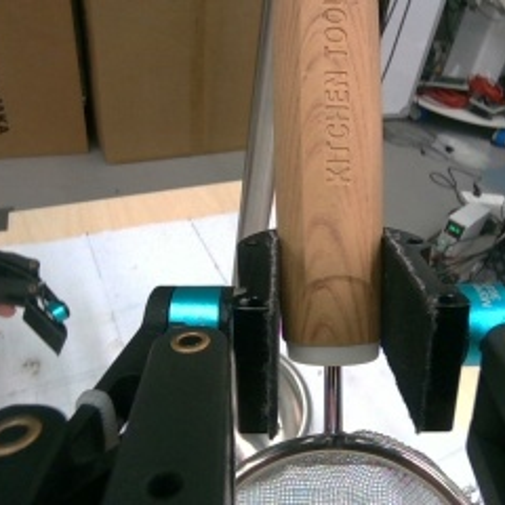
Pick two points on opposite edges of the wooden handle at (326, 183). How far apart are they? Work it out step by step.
True size: about 2.3 cm
Edges: (276, 183), (381, 183)
Apparent size = 381 - 276 = 105 px
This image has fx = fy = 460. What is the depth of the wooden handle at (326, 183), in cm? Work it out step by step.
Distance from the camera = focal length * true size / apparent size = 460 * 2.3 / 105 = 10.1 cm
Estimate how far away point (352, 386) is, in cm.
43.6
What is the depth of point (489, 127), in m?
2.782
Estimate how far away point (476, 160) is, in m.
2.438
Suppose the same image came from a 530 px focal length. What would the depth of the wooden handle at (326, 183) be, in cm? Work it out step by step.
Distance from the camera = focal length * true size / apparent size = 530 * 2.3 / 105 = 11.6 cm
